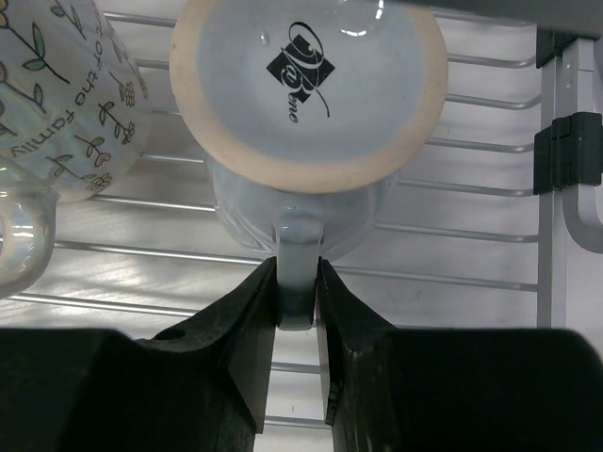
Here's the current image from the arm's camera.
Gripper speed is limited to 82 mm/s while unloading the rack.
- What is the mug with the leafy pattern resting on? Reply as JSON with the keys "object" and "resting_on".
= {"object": "mug with the leafy pattern", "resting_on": "wire rack"}
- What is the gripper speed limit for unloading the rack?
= 82 mm/s
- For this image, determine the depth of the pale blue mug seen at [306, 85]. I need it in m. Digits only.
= 0.092
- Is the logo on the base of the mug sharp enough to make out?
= Yes, fairly sharp
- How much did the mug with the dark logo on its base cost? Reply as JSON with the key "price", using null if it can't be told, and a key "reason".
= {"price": null, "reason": "The photo doesn't show what the mug cost."}
